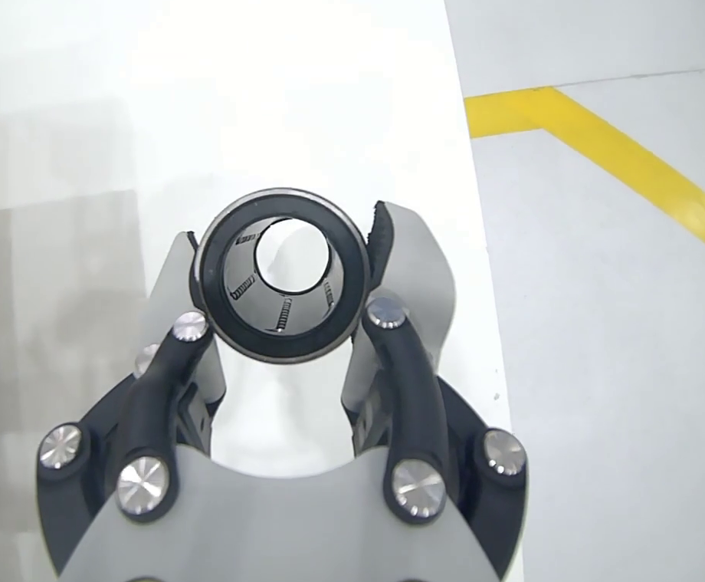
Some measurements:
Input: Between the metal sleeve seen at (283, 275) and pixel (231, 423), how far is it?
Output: About 0.100 m
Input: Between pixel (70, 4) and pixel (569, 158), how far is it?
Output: About 0.944 m
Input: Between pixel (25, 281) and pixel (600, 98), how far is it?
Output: About 1.106 m
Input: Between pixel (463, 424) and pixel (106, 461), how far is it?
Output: About 0.075 m
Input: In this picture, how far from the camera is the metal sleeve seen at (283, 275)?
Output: About 0.229 m
